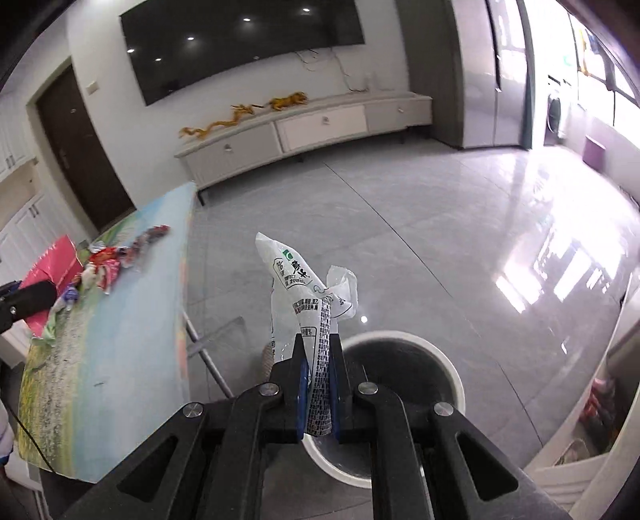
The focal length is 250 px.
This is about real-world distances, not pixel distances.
If I drew a straight line from the spot at pixel (325, 439) to the spot at pixel (500, 311), how long would it be?
Roughly 65.2 centimetres in a straight line.
From the camera, how far is the spot at pixel (500, 311)?
The spot at pixel (500, 311) sits about 61.3 centimetres away.
Check if the spot at pixel (491, 341) is closer to camera than the spot at pixel (325, 439).
no
